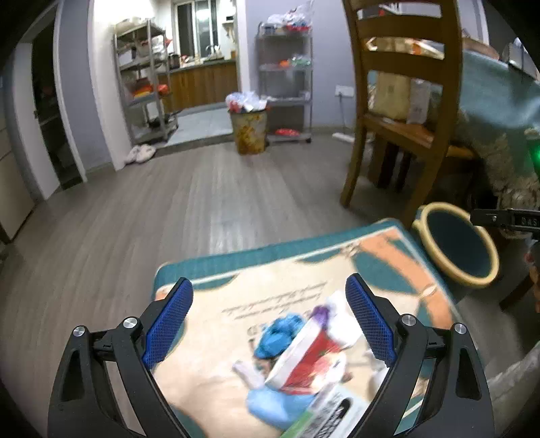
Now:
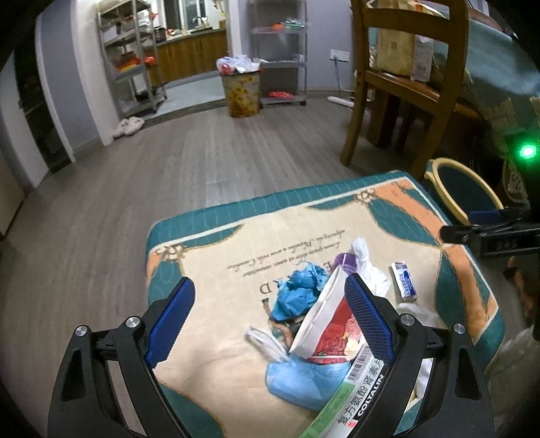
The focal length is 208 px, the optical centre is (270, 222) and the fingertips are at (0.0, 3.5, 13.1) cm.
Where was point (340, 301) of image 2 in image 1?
[309, 347]
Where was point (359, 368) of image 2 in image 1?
[319, 400]
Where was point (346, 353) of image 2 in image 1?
[311, 388]
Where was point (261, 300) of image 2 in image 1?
[247, 339]
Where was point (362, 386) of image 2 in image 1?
[320, 415]
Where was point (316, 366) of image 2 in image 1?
[285, 396]
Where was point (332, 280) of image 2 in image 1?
[304, 330]
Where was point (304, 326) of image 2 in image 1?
[278, 364]
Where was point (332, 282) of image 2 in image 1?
[304, 332]
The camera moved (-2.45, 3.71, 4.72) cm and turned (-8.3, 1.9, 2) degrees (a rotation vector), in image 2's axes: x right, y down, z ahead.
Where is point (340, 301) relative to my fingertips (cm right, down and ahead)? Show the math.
Same point in image 1: (309, 347)
Lens distortion: large, but it has little effect on this depth
Corrected for the turn = (309, 347) rotated by (8.3, -1.9, -2) degrees = (303, 307)
Parallax in x = 303 - 340 = -37 px
Pixels from centre = 303 - 270 = 33 px
Depth = (focal length * move right - pixels from centre * move ahead) / parallax = (208 * (-2.45) - 33 * 4.72) / (-37) = (-509.6 - 155.76) / (-37) = -665.36 / (-37) = 18.0 cm
Right of the camera: about 6.7 cm
Down from the camera: about 7.6 cm
Offset = (right, down, depth) - fingertips = (6.7, 7.6, 18.0) - (0.0, 3.5, 13.1) = (6.7, 4.1, 4.9) cm
Would the fingertips close on that exact spot? no
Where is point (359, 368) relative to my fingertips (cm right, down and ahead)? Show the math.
Same point in image 1: (319, 400)
Lens distortion: too large to triangulate
Estimated depth: about 13.7 cm
Right of the camera: about 7.8 cm
Down from the camera: about 12.8 cm
Offset = (right, down, depth) - fingertips = (7.8, 12.8, 13.7) - (0.0, 3.5, 13.1) = (7.8, 9.3, 0.6) cm
Would the fingertips close on that exact spot? no
